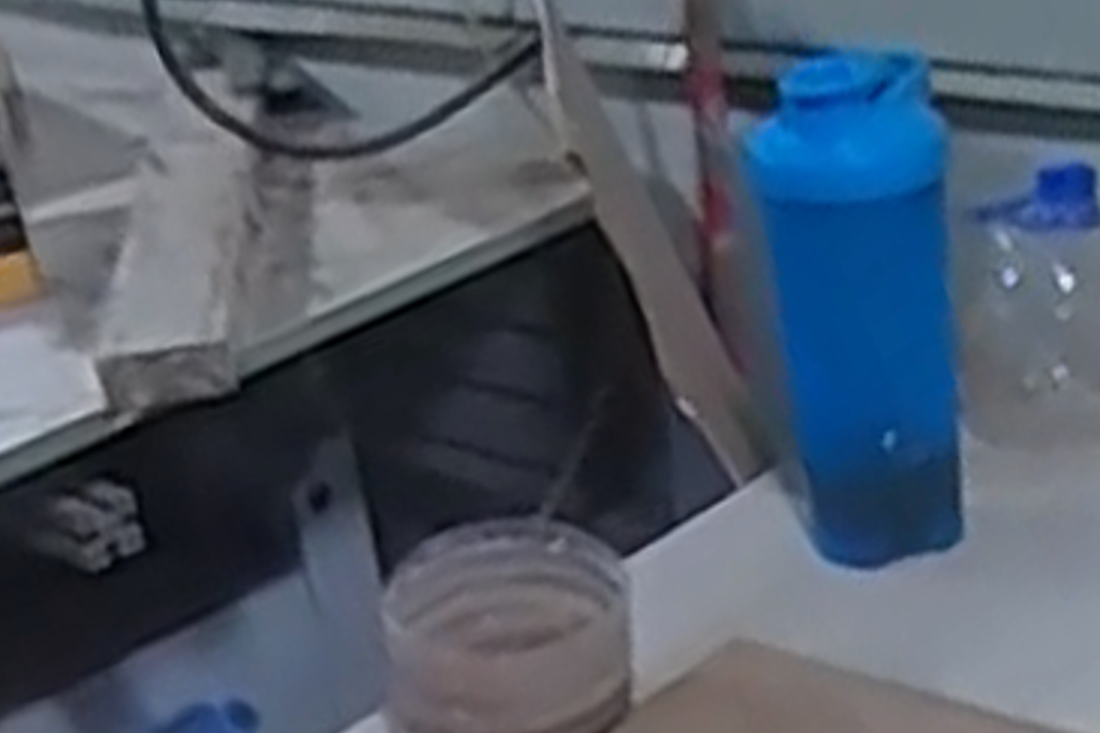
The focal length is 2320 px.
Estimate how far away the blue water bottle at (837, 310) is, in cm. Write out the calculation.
Opposite edges: (840, 51), (863, 568)
Actual size ≈ 23.2 cm
Apparent size = √((863 - 840)² + (568 - 51)²) = 518 px
Depth = focal length × actual size / apparent size = 2320 × 23.2 / 518 = 103.9 cm
